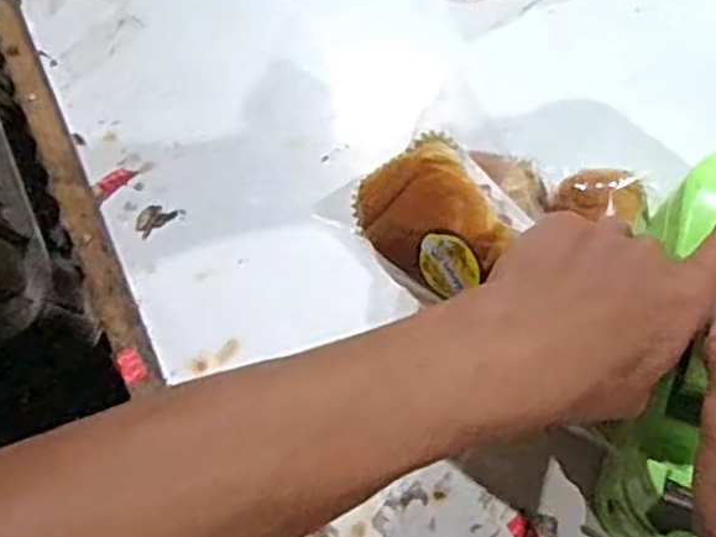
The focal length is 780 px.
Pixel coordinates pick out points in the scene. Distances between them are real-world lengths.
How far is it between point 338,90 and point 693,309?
0.290 metres

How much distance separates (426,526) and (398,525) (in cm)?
1.5

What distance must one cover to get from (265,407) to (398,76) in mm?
325

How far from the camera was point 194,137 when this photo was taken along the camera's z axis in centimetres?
53.5

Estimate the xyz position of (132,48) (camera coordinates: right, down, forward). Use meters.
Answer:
(-0.159, -0.160, 0.563)

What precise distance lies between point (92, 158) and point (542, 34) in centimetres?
32.0

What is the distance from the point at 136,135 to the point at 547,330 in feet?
1.161

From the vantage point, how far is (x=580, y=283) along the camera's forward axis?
306mm

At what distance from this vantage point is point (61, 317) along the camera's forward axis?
577 mm

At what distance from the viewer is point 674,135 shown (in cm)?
50.7

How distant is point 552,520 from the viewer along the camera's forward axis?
440 millimetres

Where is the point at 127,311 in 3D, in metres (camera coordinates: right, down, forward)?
(-0.134, 0.021, 0.490)

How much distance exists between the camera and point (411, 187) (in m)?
0.356

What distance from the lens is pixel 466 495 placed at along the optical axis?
44.8cm

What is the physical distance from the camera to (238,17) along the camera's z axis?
560 millimetres

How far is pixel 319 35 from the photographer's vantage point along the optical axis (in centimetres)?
54.8

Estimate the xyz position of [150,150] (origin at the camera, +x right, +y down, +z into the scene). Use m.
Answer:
(-0.137, -0.083, 0.536)

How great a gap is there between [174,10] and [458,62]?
8.38 inches
